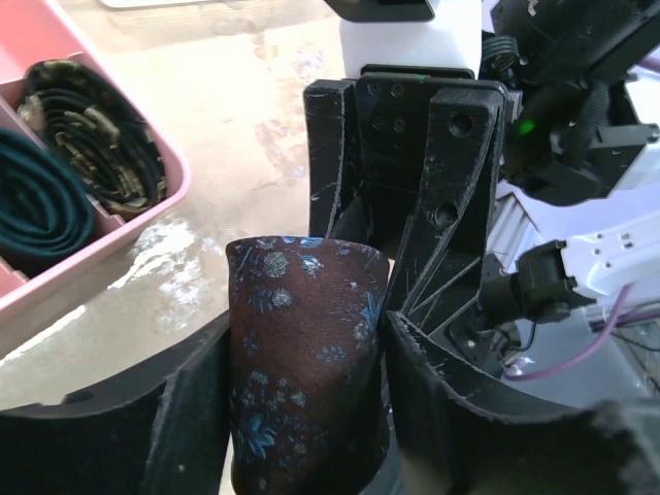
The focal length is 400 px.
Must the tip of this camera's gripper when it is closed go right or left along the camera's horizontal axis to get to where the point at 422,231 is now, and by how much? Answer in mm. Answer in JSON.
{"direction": "right", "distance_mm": 41}

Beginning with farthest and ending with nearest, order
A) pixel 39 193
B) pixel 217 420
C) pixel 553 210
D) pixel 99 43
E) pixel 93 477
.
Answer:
pixel 553 210 > pixel 99 43 > pixel 39 193 > pixel 217 420 > pixel 93 477

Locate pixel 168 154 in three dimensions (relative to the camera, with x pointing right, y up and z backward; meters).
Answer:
(-0.118, 0.068, -0.281)

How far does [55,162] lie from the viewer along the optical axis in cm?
24.0

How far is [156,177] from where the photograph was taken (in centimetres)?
28.1

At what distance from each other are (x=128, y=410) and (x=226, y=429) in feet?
0.206

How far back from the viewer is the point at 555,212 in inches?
29.66

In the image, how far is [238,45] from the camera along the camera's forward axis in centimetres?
47.1

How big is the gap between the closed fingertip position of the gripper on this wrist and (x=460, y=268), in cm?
7.2

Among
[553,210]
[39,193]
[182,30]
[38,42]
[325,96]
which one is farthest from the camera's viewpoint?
[553,210]

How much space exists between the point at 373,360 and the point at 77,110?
28.4 centimetres

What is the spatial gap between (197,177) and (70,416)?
13.92 inches

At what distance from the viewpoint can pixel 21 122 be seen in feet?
0.792

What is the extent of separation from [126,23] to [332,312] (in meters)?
0.427

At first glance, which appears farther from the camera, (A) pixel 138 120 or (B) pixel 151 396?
(A) pixel 138 120

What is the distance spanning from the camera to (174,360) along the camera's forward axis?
9.3cm

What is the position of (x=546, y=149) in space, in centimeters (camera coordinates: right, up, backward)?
(12.4, 6.0, -23.6)

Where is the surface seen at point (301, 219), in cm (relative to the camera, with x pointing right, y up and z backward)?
(-3.8, 3.4, -43.9)

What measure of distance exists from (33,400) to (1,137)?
162 millimetres

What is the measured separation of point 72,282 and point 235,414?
24.9cm

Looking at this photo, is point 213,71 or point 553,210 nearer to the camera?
point 213,71

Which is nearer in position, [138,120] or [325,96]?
[325,96]

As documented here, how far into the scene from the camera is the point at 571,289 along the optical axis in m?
0.448

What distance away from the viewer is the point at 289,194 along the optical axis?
0.441 m

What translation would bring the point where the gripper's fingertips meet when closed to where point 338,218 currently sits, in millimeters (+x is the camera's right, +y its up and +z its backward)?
(9, 39, -33)

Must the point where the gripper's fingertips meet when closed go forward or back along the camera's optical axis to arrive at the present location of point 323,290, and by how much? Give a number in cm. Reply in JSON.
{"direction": "back", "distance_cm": 4.9}

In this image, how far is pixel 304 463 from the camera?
0.095 m
